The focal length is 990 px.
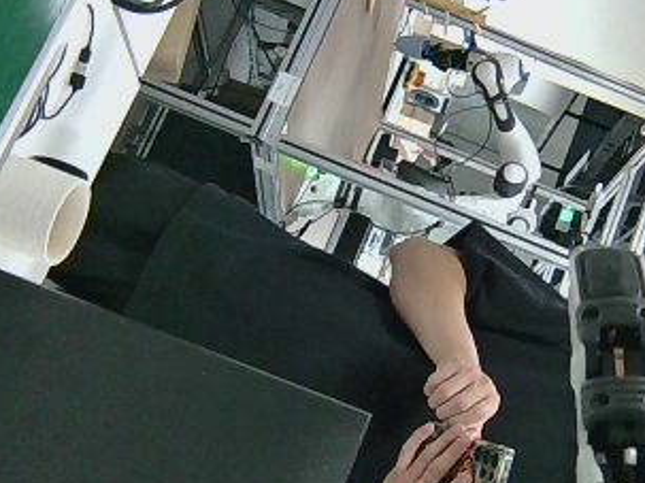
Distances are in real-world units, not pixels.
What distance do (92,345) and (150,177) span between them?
0.68 m

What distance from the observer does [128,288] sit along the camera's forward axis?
1183 millimetres

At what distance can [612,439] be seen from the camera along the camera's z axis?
0.619ft

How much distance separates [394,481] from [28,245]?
1.795ft

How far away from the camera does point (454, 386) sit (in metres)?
1.14

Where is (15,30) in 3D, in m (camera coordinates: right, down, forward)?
(-0.078, -0.053, 0.264)

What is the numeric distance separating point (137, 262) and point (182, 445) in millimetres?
612

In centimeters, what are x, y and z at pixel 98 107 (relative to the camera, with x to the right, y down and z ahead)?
(-25.8, -15.4, 118.6)

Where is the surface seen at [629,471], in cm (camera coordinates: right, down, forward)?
(6.0, 4.5, 18.7)

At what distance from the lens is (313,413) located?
1.981ft

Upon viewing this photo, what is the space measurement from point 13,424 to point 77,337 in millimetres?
67

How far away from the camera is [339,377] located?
47.28 inches

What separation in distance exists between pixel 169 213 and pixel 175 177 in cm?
8.2

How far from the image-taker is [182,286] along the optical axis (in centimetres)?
118.0

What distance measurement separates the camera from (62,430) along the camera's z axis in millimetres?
615

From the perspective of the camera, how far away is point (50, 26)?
286 millimetres

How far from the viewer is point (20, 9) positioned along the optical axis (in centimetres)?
26.1
